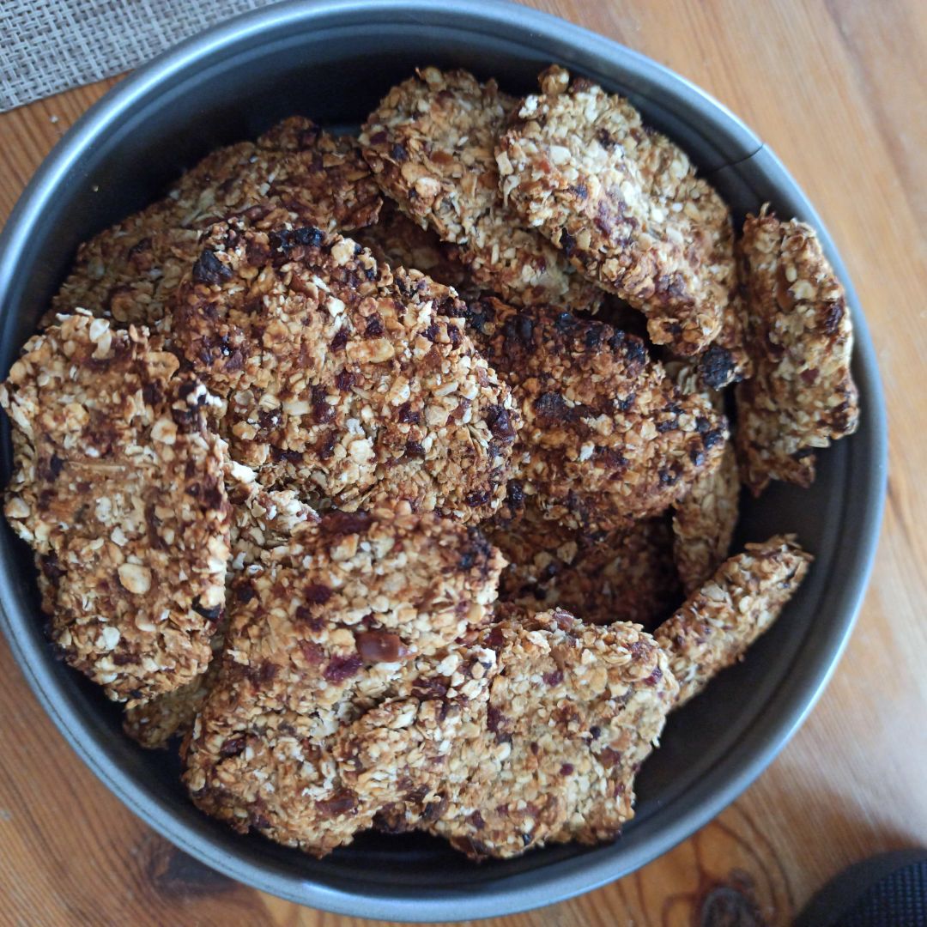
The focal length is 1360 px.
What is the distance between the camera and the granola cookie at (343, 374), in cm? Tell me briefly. Measured from the camera, the granola cookie at (343, 374) is 34.0cm away.
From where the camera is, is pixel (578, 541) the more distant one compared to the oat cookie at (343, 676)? Yes.
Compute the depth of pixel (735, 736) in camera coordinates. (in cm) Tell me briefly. The depth of pixel (735, 736) is 36.6cm.
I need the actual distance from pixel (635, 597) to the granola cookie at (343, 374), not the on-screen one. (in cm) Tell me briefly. The direct distance between pixel (635, 597) and the granola cookie at (343, 374) works out to 11.4cm.
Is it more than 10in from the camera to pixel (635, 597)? Yes.
